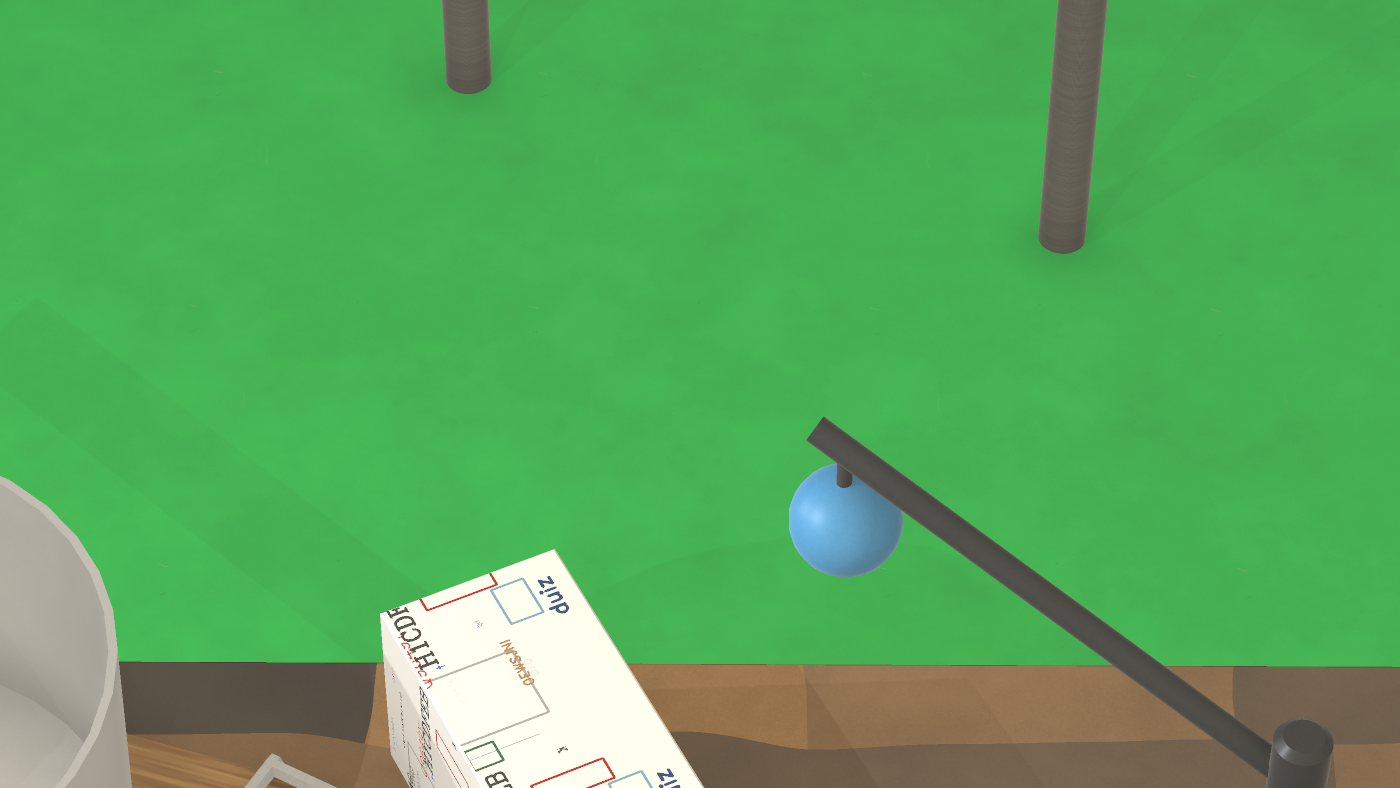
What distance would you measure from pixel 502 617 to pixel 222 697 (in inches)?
5.19

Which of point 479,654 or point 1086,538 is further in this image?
point 1086,538

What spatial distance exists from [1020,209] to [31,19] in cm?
62.6

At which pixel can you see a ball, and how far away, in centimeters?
(843, 525), 102.0 centimeters

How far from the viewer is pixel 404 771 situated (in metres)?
1.548

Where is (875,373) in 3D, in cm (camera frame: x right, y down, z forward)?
(10.1, -1.2, 256.9)

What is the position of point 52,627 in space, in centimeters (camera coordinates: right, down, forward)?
(-22.1, 8.0, 152.7)

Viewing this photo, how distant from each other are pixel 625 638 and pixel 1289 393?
1.376 feet

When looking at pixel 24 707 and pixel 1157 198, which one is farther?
pixel 1157 198

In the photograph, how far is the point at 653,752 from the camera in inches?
57.57

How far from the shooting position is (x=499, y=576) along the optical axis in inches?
59.57

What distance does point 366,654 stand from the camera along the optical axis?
242.7 centimetres

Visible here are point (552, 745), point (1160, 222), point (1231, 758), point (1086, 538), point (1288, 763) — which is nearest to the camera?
point (1288, 763)

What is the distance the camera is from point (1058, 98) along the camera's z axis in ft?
8.361

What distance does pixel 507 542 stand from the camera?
248.2 centimetres

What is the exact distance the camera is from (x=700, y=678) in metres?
1.584

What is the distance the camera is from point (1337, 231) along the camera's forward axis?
2648 mm

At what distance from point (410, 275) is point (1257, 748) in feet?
5.398
